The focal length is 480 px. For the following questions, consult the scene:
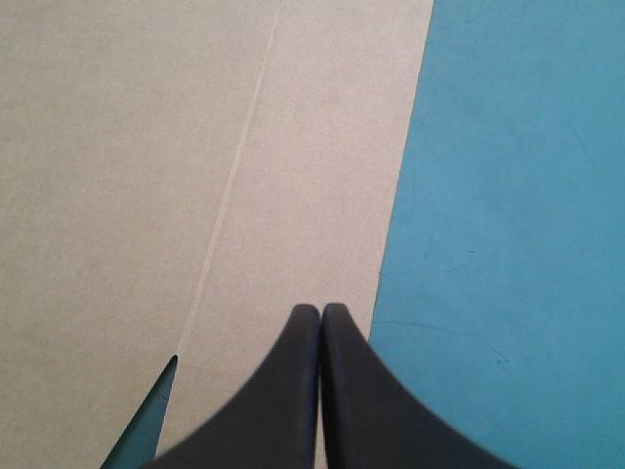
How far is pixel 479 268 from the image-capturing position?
0.951ft

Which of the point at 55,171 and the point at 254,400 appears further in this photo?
the point at 55,171

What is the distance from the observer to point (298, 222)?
28.7 centimetres

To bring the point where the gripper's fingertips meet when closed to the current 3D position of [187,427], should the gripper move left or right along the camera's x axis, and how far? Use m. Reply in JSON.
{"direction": "left", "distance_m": 0.066}

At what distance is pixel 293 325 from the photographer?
10.5cm

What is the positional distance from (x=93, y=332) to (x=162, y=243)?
58mm

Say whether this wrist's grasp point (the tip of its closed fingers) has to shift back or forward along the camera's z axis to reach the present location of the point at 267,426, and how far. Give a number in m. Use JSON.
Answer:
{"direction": "back", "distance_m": 0.053}

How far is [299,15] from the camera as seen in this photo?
0.323 metres

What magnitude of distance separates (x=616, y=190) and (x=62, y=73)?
35.3 centimetres

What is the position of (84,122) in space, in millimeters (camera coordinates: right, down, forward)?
(-136, -54, 292)

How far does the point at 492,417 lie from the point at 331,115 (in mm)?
199

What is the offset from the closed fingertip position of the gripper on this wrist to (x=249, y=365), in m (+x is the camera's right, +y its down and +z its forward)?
(-0.035, 0.052, 0.142)

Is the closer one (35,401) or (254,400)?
(254,400)

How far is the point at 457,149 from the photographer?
1.011 ft

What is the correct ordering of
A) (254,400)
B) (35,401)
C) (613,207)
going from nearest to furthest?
(254,400) < (35,401) < (613,207)

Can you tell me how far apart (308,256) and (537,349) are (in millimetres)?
143

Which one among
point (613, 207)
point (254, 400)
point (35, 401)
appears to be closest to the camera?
point (254, 400)

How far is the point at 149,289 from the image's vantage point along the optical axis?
0.883 feet

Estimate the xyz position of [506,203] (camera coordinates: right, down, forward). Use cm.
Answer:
(12.1, -0.5, 30.1)

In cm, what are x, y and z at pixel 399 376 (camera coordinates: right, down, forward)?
(4.9, 9.2, 27.0)

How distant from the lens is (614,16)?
1.114 feet

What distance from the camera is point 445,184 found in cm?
30.2

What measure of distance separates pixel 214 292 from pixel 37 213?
10.9 centimetres

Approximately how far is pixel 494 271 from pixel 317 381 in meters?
0.221

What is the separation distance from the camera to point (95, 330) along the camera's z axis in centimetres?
26.1

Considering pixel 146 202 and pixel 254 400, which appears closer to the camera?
pixel 254 400

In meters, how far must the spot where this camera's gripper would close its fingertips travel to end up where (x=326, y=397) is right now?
0.025
